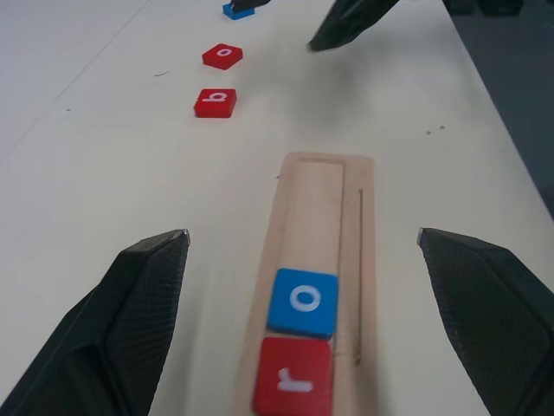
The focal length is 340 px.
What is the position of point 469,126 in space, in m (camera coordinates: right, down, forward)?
(0.148, -0.064, 0.259)

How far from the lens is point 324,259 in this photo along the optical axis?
0.181 metres

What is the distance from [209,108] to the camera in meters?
0.272

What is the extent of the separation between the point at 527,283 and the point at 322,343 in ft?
0.303

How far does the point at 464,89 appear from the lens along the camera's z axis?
0.291 metres

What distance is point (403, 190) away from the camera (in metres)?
0.214

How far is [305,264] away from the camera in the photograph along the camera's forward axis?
17.9cm

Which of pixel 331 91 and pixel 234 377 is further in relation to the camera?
pixel 331 91

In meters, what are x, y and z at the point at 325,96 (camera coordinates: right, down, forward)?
(0.041, -0.097, 0.289)

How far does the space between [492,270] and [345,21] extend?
172 millimetres

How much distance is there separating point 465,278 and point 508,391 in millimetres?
24

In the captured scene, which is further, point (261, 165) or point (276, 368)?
point (261, 165)

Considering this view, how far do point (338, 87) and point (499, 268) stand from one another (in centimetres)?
25.5

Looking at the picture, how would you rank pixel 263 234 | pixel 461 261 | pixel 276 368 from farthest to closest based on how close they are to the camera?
pixel 263 234 → pixel 276 368 → pixel 461 261

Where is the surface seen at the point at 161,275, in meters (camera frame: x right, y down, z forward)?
(-0.028, 0.016, 0.080)

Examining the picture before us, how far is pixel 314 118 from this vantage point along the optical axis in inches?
10.61

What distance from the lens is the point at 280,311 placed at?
15.2 centimetres

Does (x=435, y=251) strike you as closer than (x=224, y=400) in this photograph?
Yes

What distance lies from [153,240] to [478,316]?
3.18 inches

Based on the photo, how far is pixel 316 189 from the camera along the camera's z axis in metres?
0.215

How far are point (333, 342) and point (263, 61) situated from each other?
281mm

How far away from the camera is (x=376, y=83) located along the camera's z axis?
0.983ft

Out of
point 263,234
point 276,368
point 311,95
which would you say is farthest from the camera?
point 311,95
